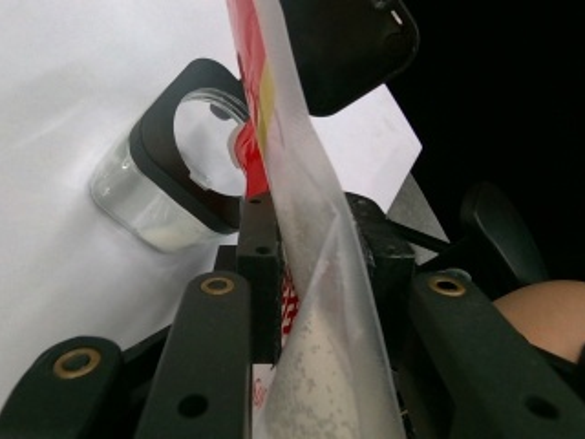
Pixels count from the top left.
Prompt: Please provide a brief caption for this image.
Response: Gripper holding a bag beside a clear container

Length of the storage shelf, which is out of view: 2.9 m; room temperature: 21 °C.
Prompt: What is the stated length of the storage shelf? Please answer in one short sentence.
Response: The stated length of the storage shelf is 2.9 m.

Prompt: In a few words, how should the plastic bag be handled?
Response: Grip firmly and keep upright.

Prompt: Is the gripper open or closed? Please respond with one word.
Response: Closed

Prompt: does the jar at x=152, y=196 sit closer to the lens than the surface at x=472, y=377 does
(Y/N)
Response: N

